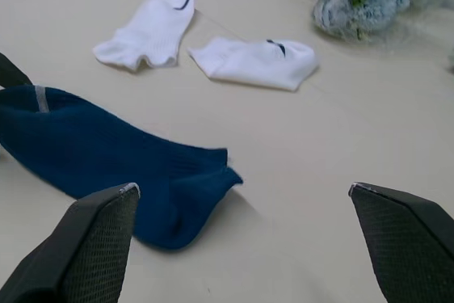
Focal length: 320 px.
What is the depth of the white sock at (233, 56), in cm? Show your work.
Physical span ≈ 14.9 cm
Edge pixels: (188, 49), (313, 69)
Span in pixels = √((313 − 188)² + (69 − 49)²) = 127 px
Distance from the camera = focal length × physical span ÷ span in pixels = 320 × 14.9 ÷ 127 = 37.5 cm
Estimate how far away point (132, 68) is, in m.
0.341
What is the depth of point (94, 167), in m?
0.237
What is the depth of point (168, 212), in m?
0.207
